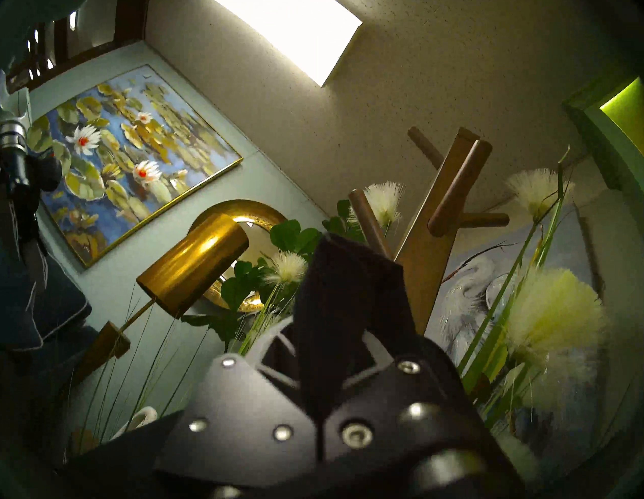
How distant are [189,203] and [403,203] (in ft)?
4.387

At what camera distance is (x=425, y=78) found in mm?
1028

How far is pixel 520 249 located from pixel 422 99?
814 millimetres

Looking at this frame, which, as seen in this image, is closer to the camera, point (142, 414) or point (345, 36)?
point (142, 414)

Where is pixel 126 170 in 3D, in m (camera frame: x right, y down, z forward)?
(-1.177, -0.477, 1.314)

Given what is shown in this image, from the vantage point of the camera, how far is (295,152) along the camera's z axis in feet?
5.654

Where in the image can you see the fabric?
(347, 296)

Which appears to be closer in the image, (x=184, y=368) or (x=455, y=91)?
(x=455, y=91)

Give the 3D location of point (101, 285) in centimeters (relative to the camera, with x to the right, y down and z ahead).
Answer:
(-112.2, 18.6, 108.7)

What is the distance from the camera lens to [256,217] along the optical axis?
63.99 inches

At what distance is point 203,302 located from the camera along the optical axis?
4.236ft

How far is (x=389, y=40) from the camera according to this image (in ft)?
3.253

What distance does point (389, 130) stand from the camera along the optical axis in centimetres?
128.5

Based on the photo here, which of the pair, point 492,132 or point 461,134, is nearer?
point 461,134

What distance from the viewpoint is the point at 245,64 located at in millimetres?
1439

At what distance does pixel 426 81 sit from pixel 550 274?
3.938 ft

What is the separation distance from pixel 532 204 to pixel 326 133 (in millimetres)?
1290

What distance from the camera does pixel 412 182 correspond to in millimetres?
1419
